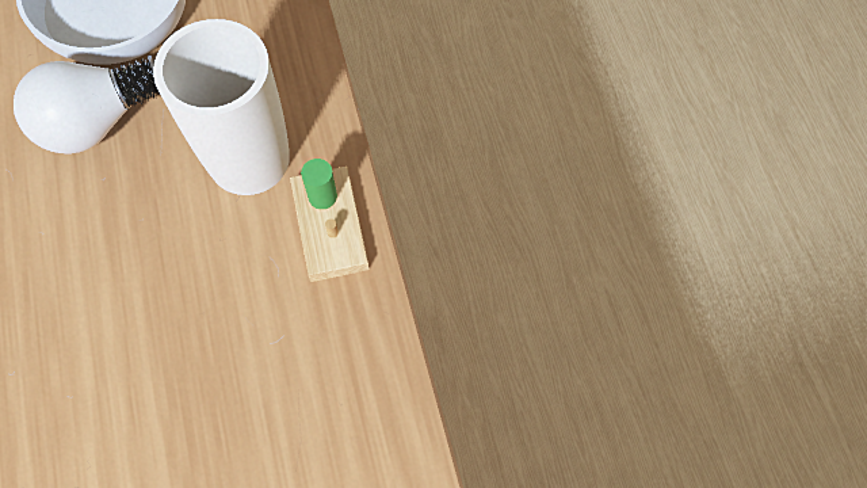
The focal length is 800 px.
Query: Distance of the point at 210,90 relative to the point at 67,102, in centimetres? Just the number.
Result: 8
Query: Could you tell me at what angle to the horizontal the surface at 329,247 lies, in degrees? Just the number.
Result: 0
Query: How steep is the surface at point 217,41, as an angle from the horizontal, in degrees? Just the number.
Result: 90
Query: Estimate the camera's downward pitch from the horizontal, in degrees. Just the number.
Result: 68
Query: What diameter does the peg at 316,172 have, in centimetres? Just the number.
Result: 2
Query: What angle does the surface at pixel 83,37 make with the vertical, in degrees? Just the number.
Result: 90
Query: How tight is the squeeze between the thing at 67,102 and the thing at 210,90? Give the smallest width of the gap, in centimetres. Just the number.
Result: 3
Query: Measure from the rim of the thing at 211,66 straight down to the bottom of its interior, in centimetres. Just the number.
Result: 10
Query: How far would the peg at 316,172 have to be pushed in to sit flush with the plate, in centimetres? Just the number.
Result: 3
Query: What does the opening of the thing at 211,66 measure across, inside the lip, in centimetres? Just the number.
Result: 5
